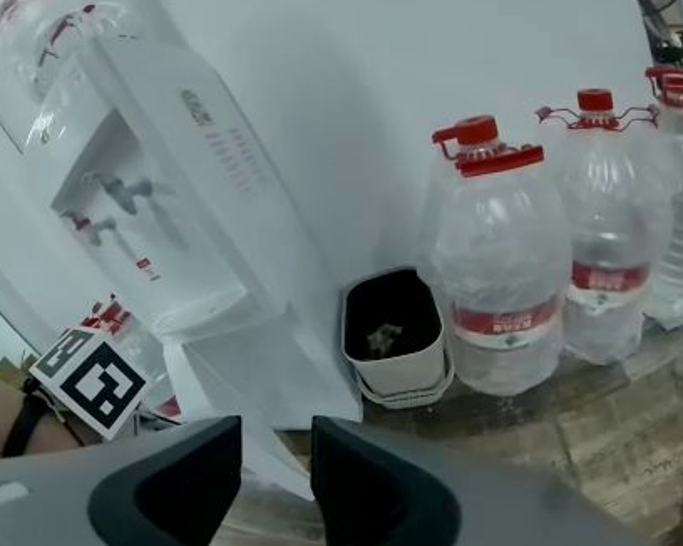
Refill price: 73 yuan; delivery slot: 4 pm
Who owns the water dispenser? Can't tell from the photo
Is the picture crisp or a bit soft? A bit soft
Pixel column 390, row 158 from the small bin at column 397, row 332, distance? Estimated: 36.1 cm.
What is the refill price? The refill price is 73 yuan.
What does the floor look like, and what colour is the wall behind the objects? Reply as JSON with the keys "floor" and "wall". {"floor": "wood-look", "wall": "white"}
